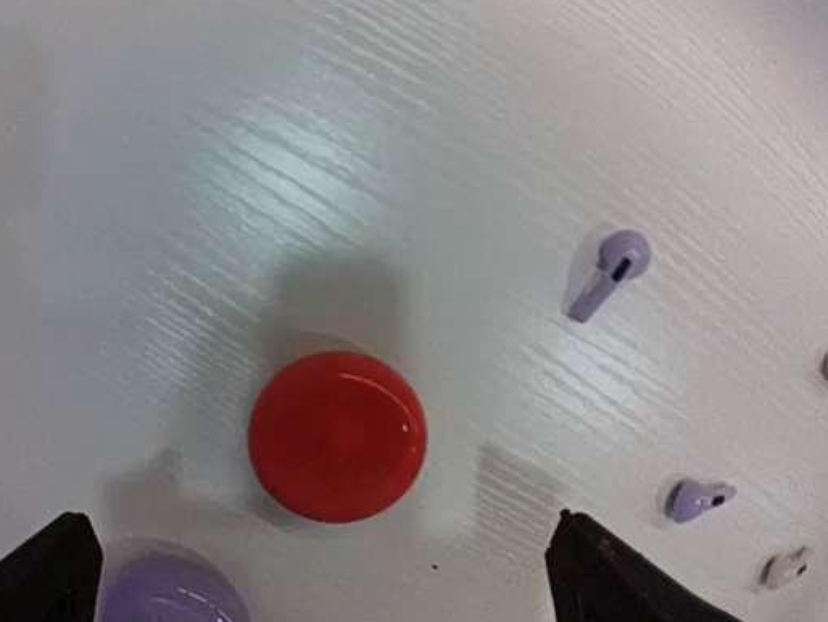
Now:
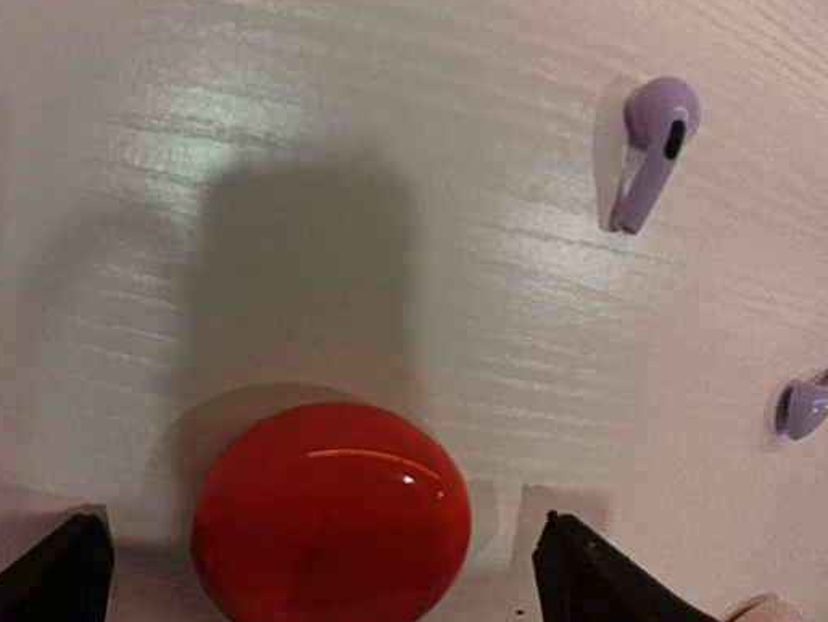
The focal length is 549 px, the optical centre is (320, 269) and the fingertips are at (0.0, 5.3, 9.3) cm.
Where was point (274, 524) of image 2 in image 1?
[305, 409]
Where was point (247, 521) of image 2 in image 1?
[292, 403]
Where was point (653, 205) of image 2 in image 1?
[598, 307]
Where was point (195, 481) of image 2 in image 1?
[261, 385]
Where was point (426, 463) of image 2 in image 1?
[403, 401]
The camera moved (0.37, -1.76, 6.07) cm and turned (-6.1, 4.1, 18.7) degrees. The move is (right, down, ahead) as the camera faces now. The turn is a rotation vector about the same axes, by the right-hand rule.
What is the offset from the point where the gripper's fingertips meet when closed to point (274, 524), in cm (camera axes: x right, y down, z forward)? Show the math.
Same point in image 1: (305, 409)
Lens distortion: too large to triangulate
Depth: about 8.0 cm
Right of the camera: about -0.7 cm
Down from the camera: about 4.0 cm
Offset = (right, down, depth) - fingertips = (-0.7, 4.0, 8.0) - (0.0, 5.3, 9.3) = (-0.7, -1.3, -1.3) cm
Is that point where the fingertips would close? maybe
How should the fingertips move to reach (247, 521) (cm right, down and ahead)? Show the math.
Same point in image 1: (292, 403)
Lens distortion: too large to triangulate
Depth: about 8.1 cm
Right of the camera: about -1.2 cm
Down from the camera: about 4.0 cm
Offset = (right, down, depth) - fingertips = (-1.2, 4.0, 8.1) - (0.0, 5.3, 9.3) = (-1.2, -1.3, -1.2) cm
Is that point where the fingertips would close? maybe
